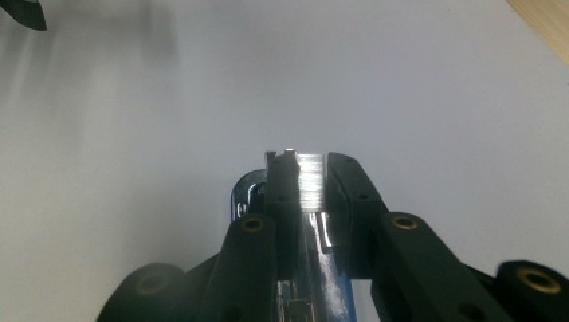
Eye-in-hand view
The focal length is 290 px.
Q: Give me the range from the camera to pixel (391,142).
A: 0.188 m.
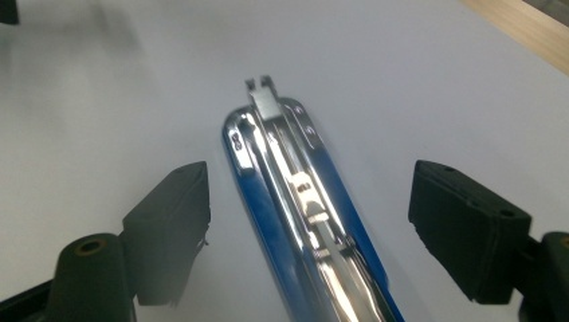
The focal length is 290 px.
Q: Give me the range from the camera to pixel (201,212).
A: 0.088 m.
